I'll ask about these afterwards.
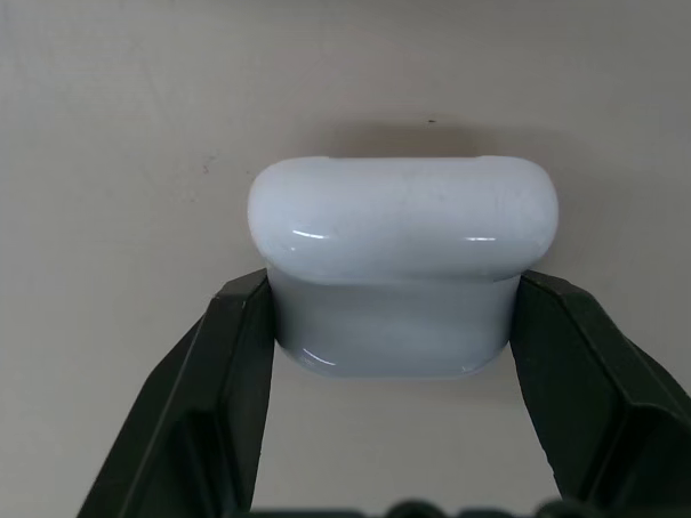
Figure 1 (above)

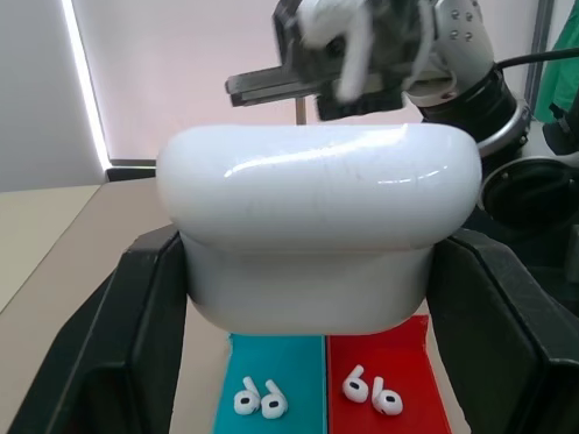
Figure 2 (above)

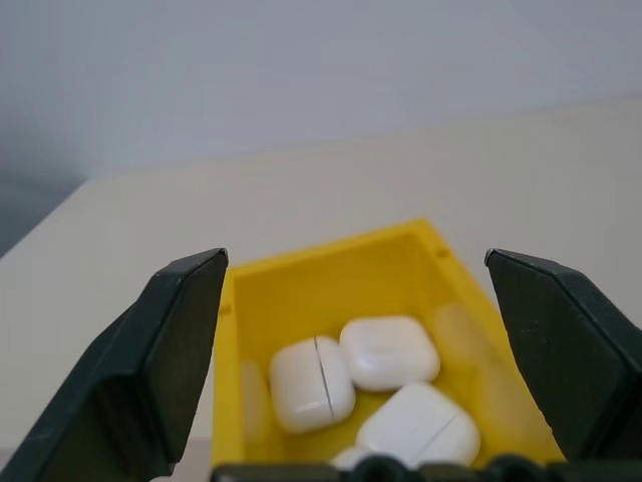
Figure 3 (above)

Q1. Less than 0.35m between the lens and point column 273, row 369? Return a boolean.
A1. true

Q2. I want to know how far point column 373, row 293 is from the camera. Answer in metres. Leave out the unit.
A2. 0.216

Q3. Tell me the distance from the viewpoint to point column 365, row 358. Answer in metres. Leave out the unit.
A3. 0.192

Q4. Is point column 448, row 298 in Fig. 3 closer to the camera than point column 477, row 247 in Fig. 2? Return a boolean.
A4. false

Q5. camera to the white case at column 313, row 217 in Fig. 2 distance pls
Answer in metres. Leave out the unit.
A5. 0.075

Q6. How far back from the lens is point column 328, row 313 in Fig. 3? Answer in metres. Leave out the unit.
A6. 0.217

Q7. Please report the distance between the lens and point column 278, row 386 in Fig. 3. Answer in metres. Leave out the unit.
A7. 0.195

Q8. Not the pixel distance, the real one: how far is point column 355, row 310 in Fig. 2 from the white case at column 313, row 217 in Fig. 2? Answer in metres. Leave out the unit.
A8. 0.027

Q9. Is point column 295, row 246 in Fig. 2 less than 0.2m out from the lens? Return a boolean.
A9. true

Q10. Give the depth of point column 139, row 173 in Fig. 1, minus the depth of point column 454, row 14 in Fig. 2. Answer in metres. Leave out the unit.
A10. -0.171

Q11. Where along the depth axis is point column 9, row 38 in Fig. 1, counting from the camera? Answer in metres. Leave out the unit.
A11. 0.091

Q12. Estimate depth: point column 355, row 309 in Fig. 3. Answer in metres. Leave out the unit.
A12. 0.219

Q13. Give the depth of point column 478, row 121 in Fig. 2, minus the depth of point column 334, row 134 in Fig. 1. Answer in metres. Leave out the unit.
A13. 0.223

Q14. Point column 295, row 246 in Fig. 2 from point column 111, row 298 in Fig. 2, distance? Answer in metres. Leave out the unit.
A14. 0.031

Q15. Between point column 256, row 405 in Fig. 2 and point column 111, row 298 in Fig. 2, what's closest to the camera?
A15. point column 111, row 298 in Fig. 2

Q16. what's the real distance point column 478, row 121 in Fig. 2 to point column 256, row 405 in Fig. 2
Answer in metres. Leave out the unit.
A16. 0.240

